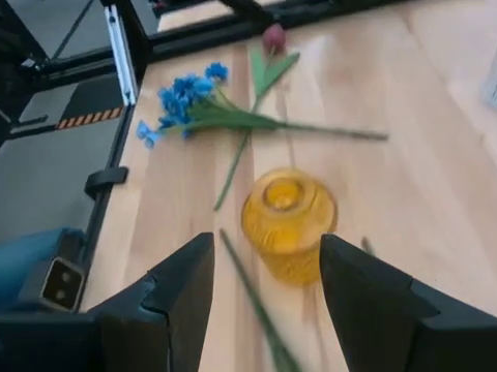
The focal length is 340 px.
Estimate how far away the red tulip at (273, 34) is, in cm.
53.3
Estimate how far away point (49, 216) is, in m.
1.621
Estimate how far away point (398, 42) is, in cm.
46.0
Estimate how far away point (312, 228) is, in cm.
23.3
